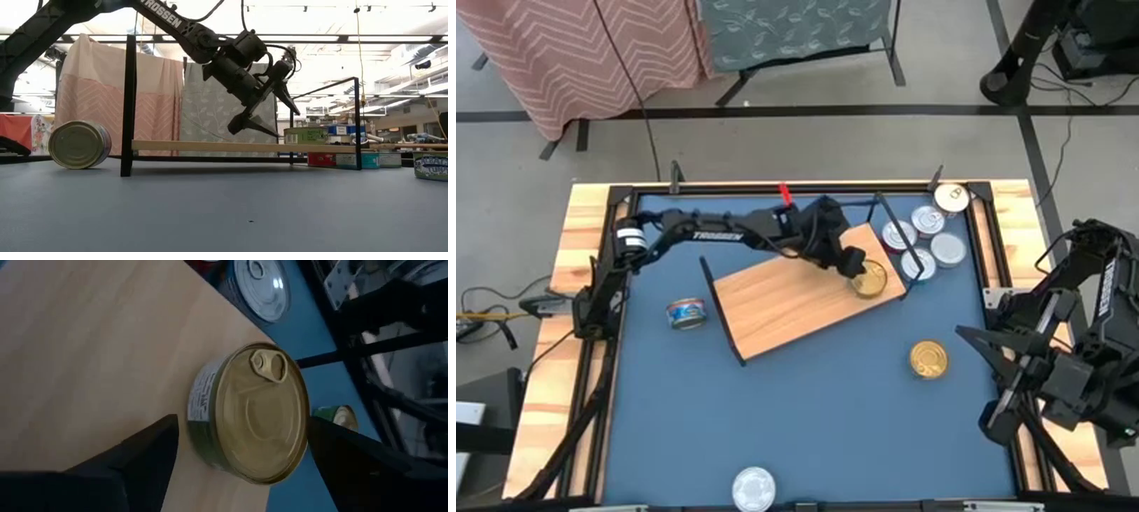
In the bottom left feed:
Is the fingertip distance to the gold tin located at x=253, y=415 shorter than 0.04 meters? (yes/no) Yes.
